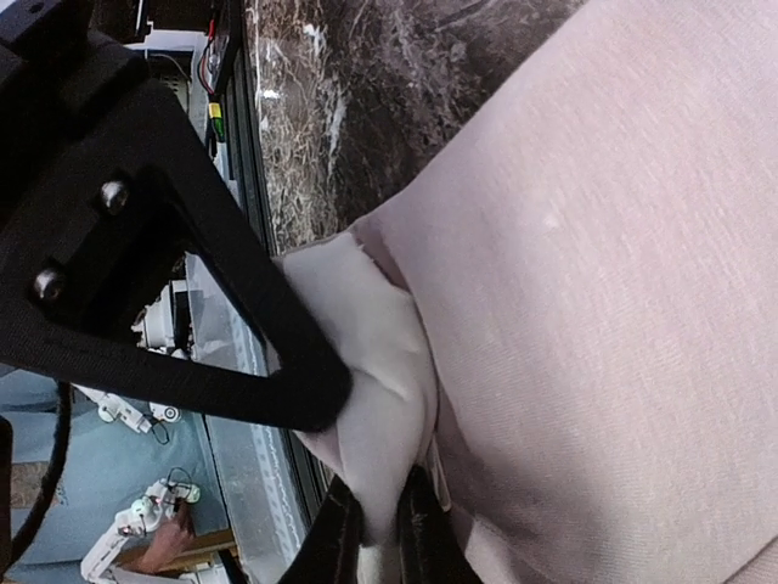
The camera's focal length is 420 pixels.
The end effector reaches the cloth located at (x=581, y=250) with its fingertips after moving 3.2cm right, 6.7cm up and 0.5cm back.
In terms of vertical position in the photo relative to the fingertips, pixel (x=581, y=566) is further down.
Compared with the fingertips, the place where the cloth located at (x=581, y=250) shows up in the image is higher.
